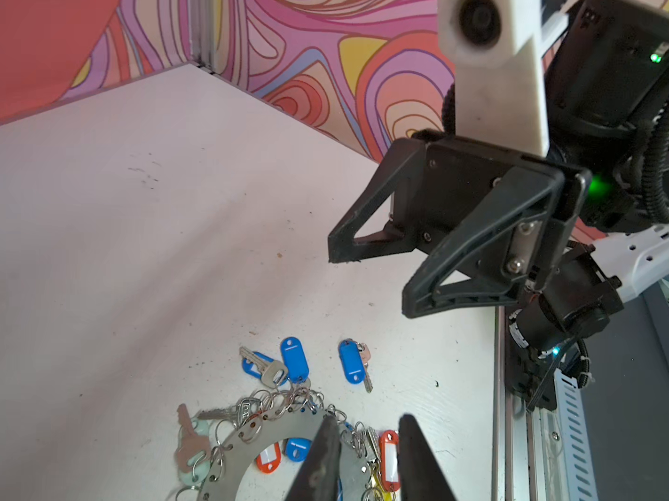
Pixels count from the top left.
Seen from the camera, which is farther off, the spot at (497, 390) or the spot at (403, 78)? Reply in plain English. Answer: For the spot at (497, 390) versus the spot at (403, 78), the deeper object is the spot at (403, 78).
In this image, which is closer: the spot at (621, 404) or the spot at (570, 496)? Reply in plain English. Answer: The nearer to the camera, of the spot at (621, 404) and the spot at (570, 496), is the spot at (570, 496).
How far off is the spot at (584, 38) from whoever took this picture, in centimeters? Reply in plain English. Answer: Seen from the camera, the spot at (584, 38) lies at a depth of 15.7 cm.
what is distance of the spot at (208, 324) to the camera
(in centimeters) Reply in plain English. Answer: The range from the camera to the spot at (208, 324) is 35.1 cm.
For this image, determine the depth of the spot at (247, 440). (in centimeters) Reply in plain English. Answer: The distance between the lens and the spot at (247, 440) is 28.9 cm.
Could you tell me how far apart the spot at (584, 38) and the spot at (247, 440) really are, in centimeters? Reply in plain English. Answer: Between the spot at (584, 38) and the spot at (247, 440), the distance is 36.3 cm.
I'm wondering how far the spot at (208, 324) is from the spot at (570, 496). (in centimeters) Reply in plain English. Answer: The distance separating the spot at (570, 496) and the spot at (208, 324) is roughly 43.3 cm.
